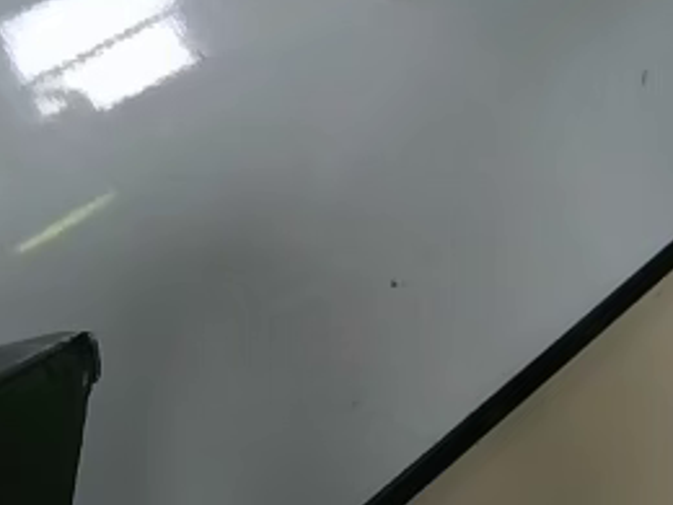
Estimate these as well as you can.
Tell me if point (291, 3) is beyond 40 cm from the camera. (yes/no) No.
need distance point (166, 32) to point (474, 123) They're about 5.7 cm apart.
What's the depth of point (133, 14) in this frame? 16.0 cm.
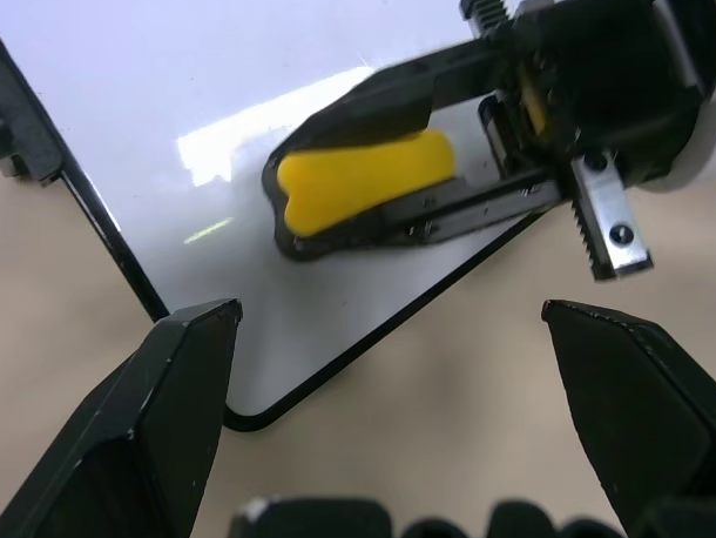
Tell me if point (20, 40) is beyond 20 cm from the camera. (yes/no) No.
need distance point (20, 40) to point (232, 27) They're about 5.5 cm apart.
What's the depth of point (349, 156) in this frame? 12.9 cm.
